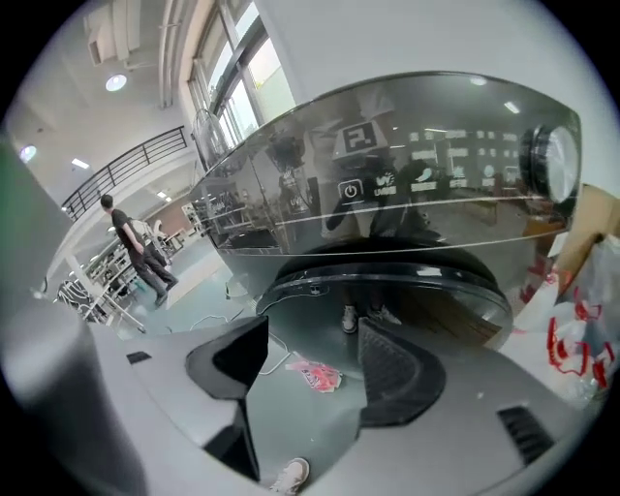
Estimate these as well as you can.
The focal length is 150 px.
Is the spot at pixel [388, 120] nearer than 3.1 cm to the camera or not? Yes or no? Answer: No
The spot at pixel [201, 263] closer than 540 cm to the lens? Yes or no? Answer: Yes
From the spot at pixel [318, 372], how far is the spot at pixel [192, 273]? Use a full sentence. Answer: Between the spot at pixel [318, 372] and the spot at pixel [192, 273], the distance is 251.5 cm.
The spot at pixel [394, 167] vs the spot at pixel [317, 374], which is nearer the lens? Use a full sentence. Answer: From the camera's viewpoint, the closer of the spot at pixel [394, 167] and the spot at pixel [317, 374] is the spot at pixel [394, 167].
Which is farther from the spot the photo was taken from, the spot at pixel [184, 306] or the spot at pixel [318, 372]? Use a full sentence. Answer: As for the spot at pixel [184, 306] and the spot at pixel [318, 372], the farther away is the spot at pixel [184, 306].
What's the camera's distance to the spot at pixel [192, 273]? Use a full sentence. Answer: The camera is separated from the spot at pixel [192, 273] by 197.2 cm.
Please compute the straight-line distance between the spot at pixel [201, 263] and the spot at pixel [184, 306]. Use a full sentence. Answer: The actual distance between the spot at pixel [201, 263] and the spot at pixel [184, 306] is close to 104.3 cm.
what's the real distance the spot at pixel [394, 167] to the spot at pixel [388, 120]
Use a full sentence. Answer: Measured in 3D, the distance from the spot at pixel [394, 167] to the spot at pixel [388, 120] is 3.4 cm.
